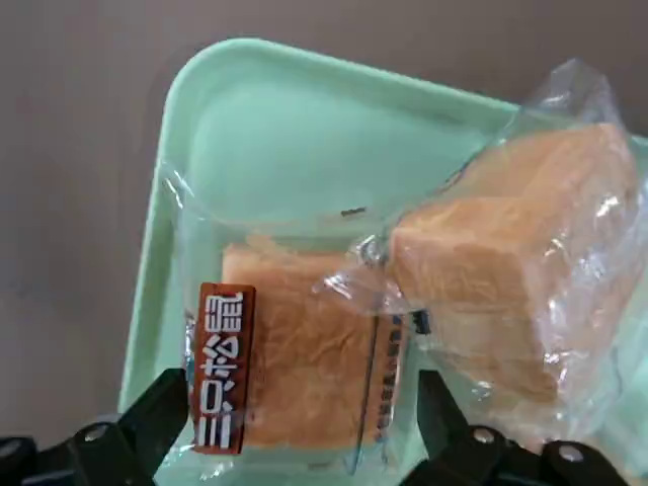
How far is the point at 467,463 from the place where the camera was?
0.085 meters

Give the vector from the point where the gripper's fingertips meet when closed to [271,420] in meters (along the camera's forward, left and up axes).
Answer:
(-0.006, 0.012, -0.016)

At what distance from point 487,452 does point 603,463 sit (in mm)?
25

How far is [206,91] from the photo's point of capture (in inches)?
6.57

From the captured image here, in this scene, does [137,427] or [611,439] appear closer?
[137,427]

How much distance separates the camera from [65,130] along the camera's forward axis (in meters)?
0.172

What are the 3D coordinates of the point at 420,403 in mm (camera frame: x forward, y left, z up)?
(133, -32, -52)

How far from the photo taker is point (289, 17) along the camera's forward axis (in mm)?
167

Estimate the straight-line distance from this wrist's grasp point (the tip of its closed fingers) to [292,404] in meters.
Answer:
0.012

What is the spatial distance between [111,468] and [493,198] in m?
0.128

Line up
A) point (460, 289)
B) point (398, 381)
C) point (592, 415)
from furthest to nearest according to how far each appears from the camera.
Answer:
point (592, 415) > point (398, 381) > point (460, 289)

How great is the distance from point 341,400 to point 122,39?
0.579ft

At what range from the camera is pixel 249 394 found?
148 millimetres

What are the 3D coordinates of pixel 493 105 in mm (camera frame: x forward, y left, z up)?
(166, -72, 61)

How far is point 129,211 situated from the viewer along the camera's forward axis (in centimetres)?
17.9

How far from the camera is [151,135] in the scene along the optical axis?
174 millimetres

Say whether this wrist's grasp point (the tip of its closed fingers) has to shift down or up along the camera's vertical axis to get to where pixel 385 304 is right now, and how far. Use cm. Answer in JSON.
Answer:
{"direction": "up", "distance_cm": 3.0}

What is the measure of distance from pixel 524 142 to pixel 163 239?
15.4cm

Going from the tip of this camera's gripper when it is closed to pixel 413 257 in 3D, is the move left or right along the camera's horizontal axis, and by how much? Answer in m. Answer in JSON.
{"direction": "right", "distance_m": 0.038}

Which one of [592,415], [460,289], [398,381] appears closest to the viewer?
[460,289]

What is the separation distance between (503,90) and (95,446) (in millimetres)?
196

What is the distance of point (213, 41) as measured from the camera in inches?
6.60

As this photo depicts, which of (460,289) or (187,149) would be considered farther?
(187,149)

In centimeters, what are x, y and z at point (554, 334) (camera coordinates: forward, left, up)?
(12.5, -7.3, -2.8)

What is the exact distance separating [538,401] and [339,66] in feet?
0.485

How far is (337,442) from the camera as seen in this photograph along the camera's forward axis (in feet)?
0.508

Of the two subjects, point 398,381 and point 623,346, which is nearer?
point 398,381
